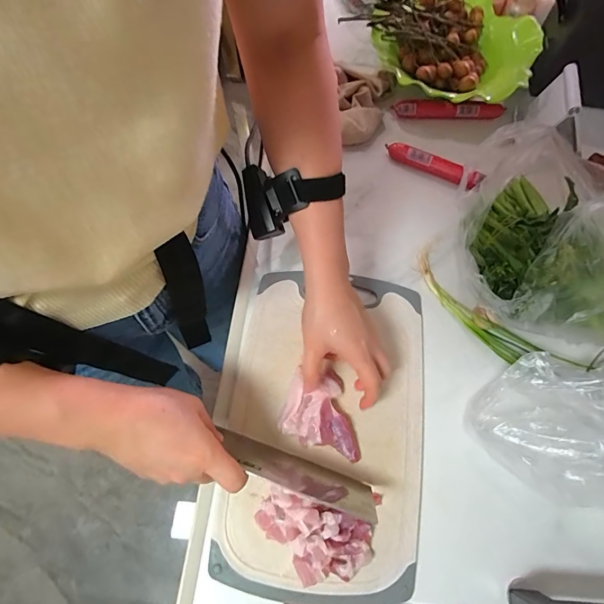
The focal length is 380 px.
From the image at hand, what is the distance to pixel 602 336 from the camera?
430 mm

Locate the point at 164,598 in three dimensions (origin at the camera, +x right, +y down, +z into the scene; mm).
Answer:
(-363, 794, 1017)

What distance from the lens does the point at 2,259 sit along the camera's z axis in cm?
21.3

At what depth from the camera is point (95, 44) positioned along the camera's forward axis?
0.172 meters

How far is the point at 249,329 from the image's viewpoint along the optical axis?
0.456 m

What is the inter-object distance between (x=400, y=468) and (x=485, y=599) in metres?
0.143

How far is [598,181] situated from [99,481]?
1.361 metres

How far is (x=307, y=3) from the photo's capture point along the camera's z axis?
282mm

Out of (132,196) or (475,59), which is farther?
(475,59)

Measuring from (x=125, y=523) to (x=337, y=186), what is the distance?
1.184 metres

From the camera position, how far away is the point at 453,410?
0.416 meters

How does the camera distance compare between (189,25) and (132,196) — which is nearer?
(189,25)

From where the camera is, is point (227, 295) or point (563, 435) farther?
point (227, 295)

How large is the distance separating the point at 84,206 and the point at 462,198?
0.410 m

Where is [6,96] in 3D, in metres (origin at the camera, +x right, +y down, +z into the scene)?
(-0.126, -0.087, 0.174)

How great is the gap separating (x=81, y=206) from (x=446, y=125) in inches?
21.34

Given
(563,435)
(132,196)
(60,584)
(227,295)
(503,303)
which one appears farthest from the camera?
(60,584)

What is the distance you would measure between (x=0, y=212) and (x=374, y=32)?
57.5cm

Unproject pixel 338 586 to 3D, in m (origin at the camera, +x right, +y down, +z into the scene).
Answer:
(0.036, 0.271, 0.352)

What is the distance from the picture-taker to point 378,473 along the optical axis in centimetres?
39.2

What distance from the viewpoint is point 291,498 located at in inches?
14.53

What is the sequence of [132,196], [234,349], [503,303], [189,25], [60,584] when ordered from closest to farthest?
1. [189,25]
2. [132,196]
3. [503,303]
4. [234,349]
5. [60,584]

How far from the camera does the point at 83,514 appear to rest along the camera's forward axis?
1116 mm
